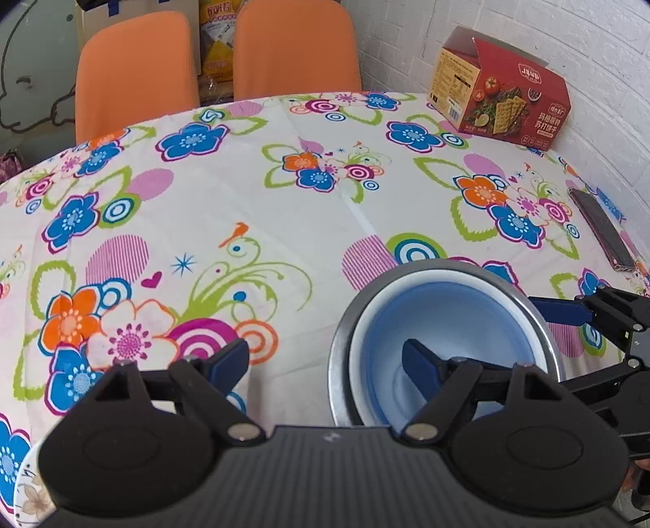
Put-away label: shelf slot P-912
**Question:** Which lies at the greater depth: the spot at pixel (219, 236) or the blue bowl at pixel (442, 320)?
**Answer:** the spot at pixel (219, 236)

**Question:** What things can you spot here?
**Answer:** I can see a bowl, a red food box, a dark flat object, a floral tablecloth, two orange chairs, a white brick wall and a black gripper.

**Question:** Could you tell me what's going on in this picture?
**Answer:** A black gripper reaches over a table with a colourful flowery cloth, where a blue-lined bowl sits near the gripper, with a red food box and a dark flat object further off and two orange chairs behind.

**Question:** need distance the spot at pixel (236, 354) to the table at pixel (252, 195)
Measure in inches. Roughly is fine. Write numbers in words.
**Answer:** seven inches

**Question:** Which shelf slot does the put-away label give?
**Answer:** The label gives shelf slot P-912.

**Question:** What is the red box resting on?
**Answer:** The red box is on the table, on top of the floral tablecloth.

